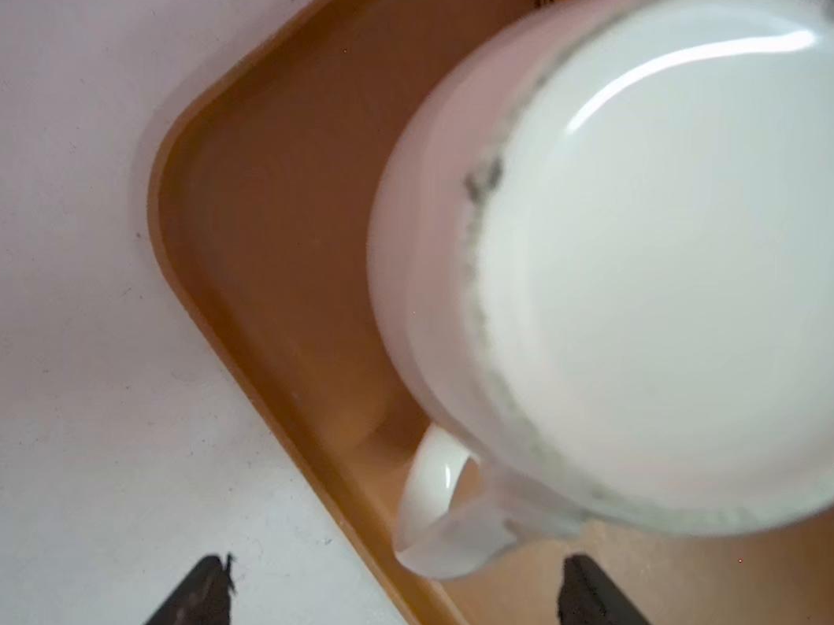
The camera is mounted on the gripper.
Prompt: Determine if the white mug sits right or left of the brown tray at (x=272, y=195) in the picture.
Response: right

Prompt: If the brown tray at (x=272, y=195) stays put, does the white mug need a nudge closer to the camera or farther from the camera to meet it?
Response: farther

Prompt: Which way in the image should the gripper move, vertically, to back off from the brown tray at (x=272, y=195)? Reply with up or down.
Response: down

